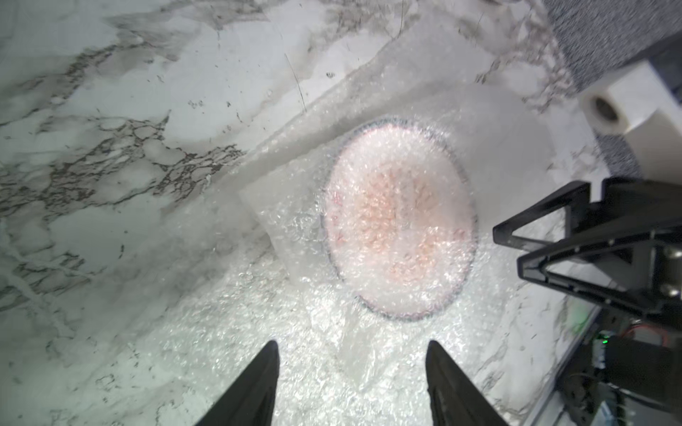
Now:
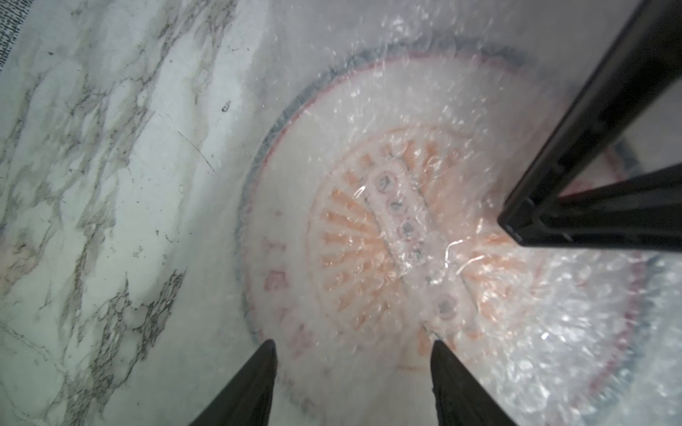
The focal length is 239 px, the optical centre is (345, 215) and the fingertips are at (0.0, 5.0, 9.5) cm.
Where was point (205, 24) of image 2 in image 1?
[337, 14]
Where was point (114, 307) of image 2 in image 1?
[133, 129]
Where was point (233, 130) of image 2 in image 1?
[330, 93]
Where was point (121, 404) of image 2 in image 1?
[94, 224]
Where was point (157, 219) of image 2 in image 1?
[233, 95]
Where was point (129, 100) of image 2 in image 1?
out of view
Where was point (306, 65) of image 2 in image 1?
[389, 103]
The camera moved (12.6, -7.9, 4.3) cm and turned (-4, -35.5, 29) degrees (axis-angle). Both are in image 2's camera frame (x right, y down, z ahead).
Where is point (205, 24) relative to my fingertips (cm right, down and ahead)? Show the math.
In image 1: (337, 14)
Lens distortion: small
Corrected for the turn = (337, 14) rotated by (4, 35.5, -29) degrees = (376, -31)
Disparity in x = 376 - 205 = 171 px
Pixels from centre = 376 - 345 = 31 px
Depth = (focal length · move right - pixels from centre · move ahead) / disparity = (239 · 12.6 - 31 · 4.3) / 171 = (3011.4 - 133.3) / 171 = 2878.1 / 171 = 16.8 cm
Right of the camera ≈ -9.9 cm
Down from the camera ≈ -12.6 cm
Offset = (right, down, depth) - fingertips = (-9.9, -12.6, 16.8) - (0.0, 5.0, 9.5) = (-9.9, -17.6, 7.3) cm
Between the fingers? no
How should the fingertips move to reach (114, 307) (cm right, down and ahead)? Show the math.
In image 1: (133, 129)
Lens distortion: small
Corrected for the turn = (133, 129) rotated by (4, 35.5, -29) degrees = (301, 190)
Disparity in x = 301 - 114 = 187 px
Pixels from centre = 301 - 345 = -44 px
Depth = (focal length · move right - pixels from centre · move ahead) / disparity = (239 · 12.6 - (-44) · 4.3) / 187 = (3011.4 - (-189.2)) / 187 = 3200.6 / 187 = 17.1 cm
Right of the camera ≈ -16.7 cm
Down from the camera ≈ 6.2 cm
Offset = (right, down, depth) - fingertips = (-16.7, 6.2, 17.1) - (0.0, 5.0, 9.5) = (-16.7, 1.2, 7.6) cm
Between the fingers? no
